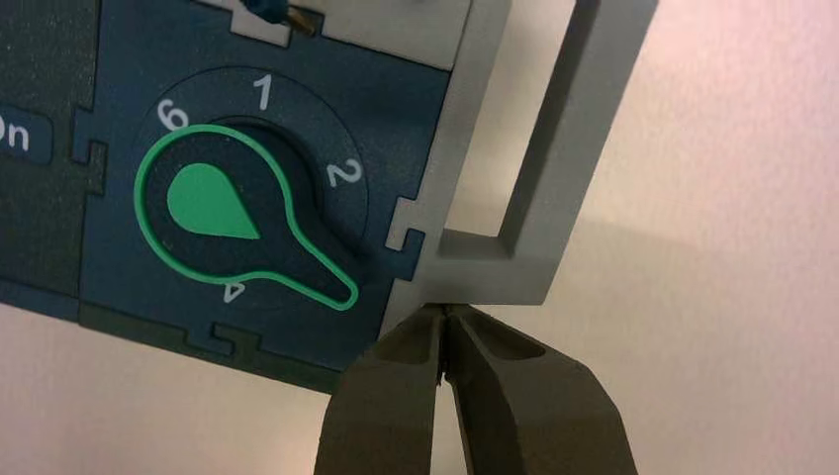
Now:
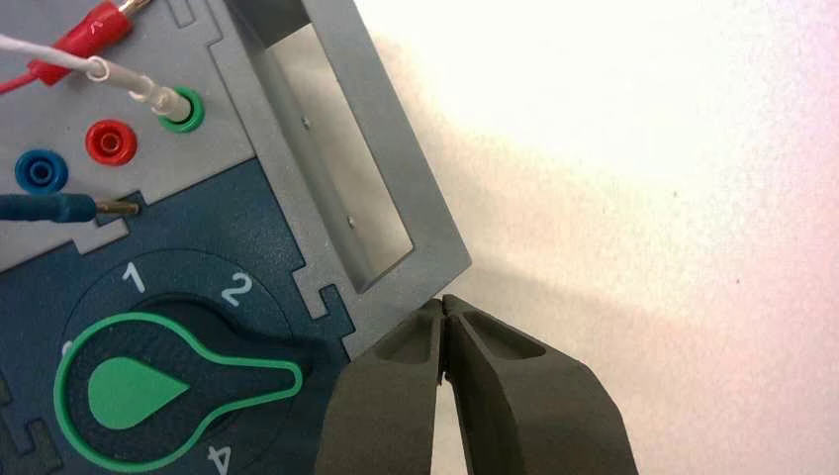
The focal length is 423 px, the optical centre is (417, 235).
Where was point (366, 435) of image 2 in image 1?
on the gripper
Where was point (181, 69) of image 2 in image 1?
out of view
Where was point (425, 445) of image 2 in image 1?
on the gripper
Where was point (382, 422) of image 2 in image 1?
on the gripper
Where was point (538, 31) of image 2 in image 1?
out of view
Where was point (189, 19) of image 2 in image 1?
out of view
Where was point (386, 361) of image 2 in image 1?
on the gripper
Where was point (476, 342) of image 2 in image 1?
on the gripper
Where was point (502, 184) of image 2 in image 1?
out of view
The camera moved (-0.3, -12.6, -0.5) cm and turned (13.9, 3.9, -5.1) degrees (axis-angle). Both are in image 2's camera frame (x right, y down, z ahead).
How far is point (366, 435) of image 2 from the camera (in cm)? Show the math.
In image 1: it moves with the camera, so can't triangulate
Depth ~ 6.9 cm
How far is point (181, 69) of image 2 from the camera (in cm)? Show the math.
In image 1: out of view, so can't triangulate
Depth ~ 12.9 cm
